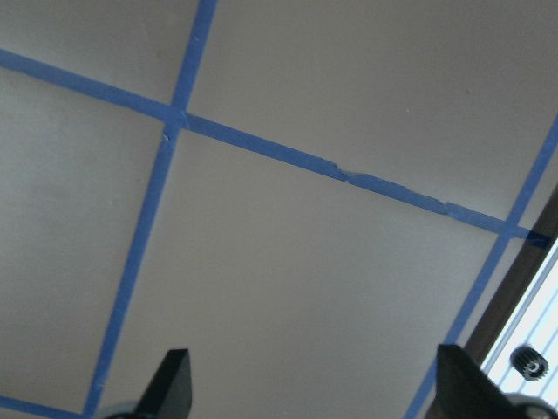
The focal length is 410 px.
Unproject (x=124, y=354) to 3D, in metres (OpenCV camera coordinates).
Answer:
(-0.113, 0.104, 0.294)

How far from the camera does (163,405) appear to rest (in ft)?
0.371

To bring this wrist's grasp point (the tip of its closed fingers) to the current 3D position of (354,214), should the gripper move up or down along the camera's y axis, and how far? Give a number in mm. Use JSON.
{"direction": "up", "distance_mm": 55}

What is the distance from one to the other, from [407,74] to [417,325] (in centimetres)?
18.0

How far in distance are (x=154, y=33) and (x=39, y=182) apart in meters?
0.118

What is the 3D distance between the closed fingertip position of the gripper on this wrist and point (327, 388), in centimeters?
17.5

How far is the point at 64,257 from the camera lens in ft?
0.887

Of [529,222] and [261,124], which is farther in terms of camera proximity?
[529,222]

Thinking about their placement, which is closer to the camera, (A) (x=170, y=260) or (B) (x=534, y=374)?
(A) (x=170, y=260)

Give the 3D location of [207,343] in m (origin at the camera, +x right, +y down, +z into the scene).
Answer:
(-0.053, 0.097, 0.296)

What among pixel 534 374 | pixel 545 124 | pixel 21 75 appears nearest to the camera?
pixel 21 75

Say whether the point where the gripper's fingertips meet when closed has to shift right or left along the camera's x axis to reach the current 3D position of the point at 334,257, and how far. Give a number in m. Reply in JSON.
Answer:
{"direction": "right", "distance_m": 0.026}

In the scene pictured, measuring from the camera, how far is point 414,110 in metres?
0.259

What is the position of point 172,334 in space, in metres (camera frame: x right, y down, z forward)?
(-0.078, 0.089, 0.292)

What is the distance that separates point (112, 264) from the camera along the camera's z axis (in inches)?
10.79

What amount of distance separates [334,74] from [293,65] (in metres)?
0.026

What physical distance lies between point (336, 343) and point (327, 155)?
14.2 cm

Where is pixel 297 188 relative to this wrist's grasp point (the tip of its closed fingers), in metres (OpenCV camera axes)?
(-0.001, -0.073, 0.108)

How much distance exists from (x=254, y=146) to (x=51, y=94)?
0.125 metres

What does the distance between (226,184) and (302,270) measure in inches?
3.18

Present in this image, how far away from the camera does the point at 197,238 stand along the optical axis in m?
0.273

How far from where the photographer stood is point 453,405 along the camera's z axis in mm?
131

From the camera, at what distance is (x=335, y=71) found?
0.249 metres

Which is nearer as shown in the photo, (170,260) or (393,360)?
(170,260)

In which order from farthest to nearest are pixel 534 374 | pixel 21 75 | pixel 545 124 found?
pixel 534 374, pixel 545 124, pixel 21 75

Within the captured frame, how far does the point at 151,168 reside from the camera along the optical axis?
258 mm

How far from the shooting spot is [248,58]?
0.243 metres
